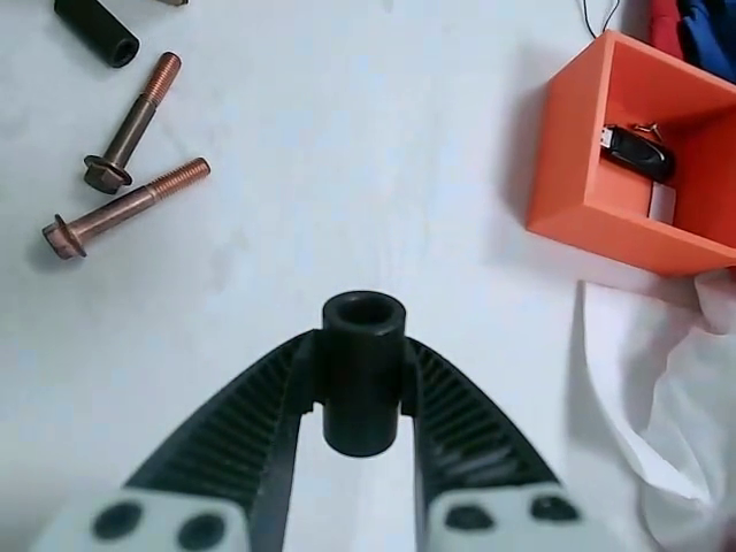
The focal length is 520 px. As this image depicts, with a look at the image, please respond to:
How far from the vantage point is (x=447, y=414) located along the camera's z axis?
10.4 centimetres

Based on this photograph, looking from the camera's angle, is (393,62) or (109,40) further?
(393,62)

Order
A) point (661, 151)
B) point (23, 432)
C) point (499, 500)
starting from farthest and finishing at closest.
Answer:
point (661, 151)
point (23, 432)
point (499, 500)

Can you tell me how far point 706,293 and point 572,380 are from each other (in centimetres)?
9.3

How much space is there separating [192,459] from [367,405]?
5.4 cm

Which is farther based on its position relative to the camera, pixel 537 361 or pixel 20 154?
pixel 537 361

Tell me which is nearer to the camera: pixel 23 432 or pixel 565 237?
pixel 23 432

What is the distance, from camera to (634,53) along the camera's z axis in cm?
27.5

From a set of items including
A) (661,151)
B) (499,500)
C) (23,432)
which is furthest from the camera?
(661,151)

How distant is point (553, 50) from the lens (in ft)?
1.048

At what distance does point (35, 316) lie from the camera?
21.9 cm

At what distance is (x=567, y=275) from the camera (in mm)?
295

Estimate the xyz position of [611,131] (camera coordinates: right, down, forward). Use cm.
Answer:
(13.7, -8.5, 30.7)

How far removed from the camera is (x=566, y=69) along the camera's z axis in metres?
0.299

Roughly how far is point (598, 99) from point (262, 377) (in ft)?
0.746

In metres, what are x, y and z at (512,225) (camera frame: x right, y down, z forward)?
(0.075, -0.028, 0.291)

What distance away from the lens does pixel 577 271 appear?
29.7 centimetres

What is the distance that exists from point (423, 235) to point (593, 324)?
0.110 m

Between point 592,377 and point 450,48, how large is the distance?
20.2cm

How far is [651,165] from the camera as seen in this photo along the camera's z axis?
0.310 meters

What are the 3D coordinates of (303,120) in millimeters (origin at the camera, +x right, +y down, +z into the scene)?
(-39, -80, 267)

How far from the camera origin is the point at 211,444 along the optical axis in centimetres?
9.3
